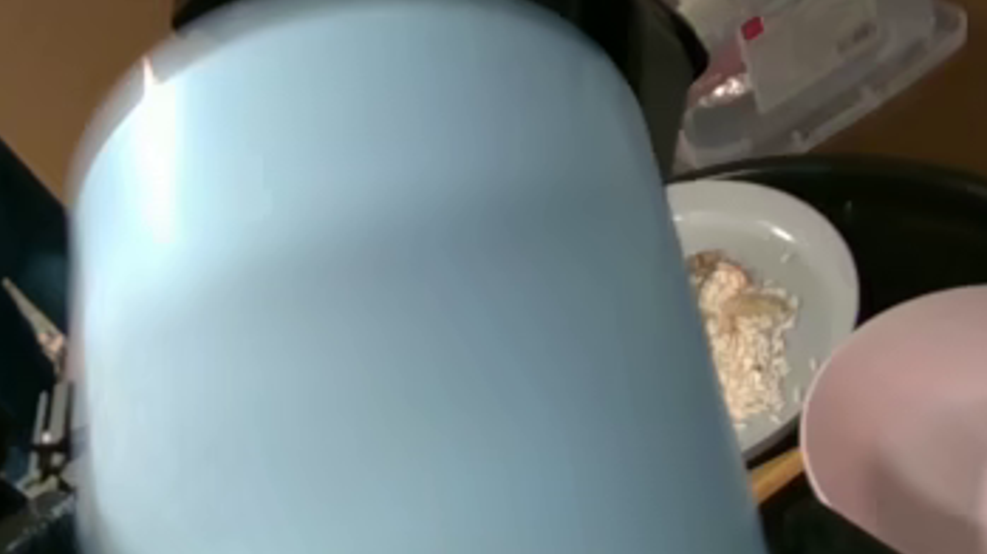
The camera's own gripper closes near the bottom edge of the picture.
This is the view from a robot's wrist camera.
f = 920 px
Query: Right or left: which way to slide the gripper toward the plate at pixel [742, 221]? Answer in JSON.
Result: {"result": "right"}
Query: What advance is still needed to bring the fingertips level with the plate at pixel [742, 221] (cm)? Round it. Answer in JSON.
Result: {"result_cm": 36}
